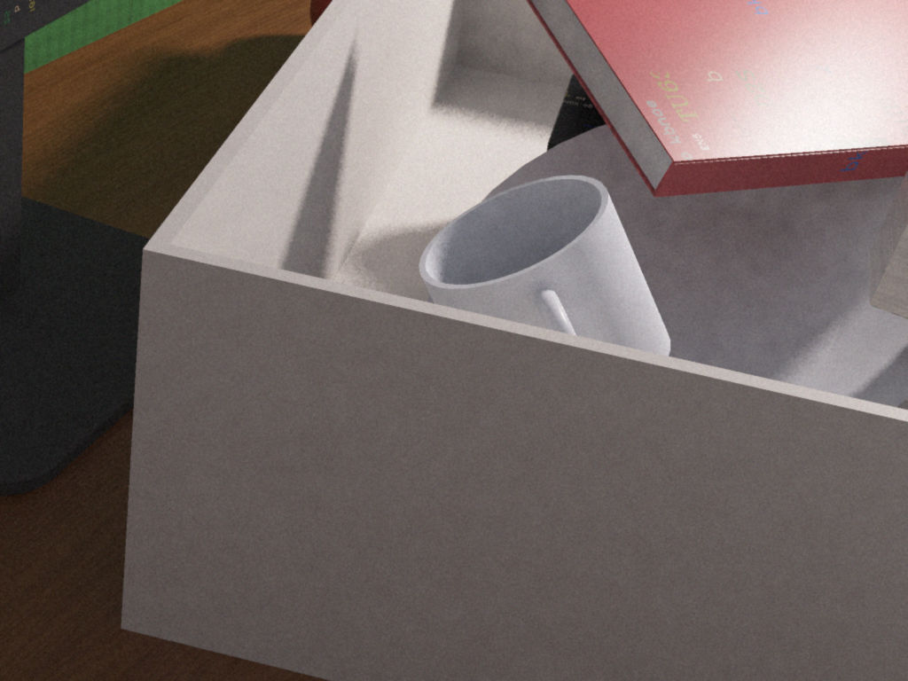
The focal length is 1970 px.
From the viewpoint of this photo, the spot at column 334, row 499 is 72 centimetres away.
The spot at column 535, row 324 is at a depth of 81 centimetres.
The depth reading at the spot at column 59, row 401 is 88 centimetres.
